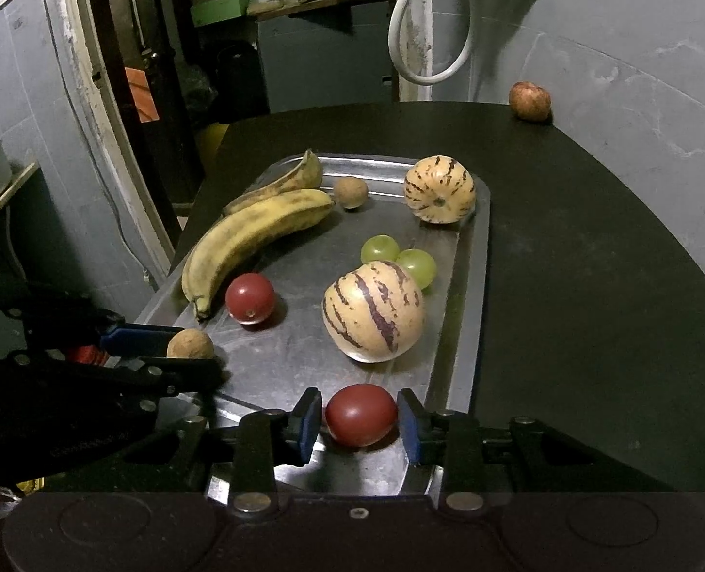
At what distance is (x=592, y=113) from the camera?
1.177ft

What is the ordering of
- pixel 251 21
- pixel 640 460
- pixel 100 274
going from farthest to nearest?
pixel 251 21
pixel 100 274
pixel 640 460

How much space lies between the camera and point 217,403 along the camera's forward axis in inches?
7.21

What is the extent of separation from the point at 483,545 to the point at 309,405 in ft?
0.290

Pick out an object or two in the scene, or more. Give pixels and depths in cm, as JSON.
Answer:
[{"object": "red tomato", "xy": [361, 414], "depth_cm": 13.5}]

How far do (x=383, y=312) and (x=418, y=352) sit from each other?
0.048 metres

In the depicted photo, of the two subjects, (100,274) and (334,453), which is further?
(100,274)

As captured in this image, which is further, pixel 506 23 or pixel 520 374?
pixel 506 23

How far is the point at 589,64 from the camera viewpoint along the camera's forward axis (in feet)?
1.085

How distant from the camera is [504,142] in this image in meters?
0.391

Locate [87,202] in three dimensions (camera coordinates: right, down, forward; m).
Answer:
(-0.698, -0.232, 0.750)

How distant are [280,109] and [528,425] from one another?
1195 mm

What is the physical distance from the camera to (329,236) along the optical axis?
27.5 centimetres

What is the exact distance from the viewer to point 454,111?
1.520ft

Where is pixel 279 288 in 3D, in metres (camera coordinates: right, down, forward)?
(-0.049, 0.001, 0.241)

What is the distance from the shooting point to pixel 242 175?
363 millimetres

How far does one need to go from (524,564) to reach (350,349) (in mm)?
142

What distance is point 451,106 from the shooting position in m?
0.477
